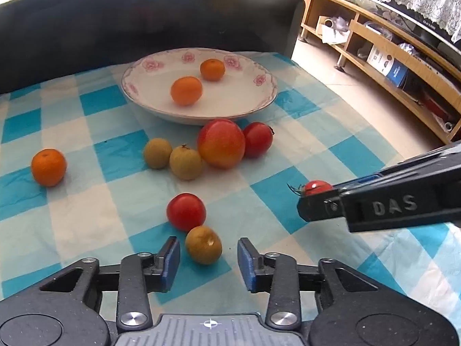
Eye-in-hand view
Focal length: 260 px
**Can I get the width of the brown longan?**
2.2 cm

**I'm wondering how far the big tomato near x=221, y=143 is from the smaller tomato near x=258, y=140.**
4.2 cm

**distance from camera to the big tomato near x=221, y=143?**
20.7 cm

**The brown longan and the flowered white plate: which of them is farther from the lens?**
the flowered white plate

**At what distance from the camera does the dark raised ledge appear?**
27.8 cm

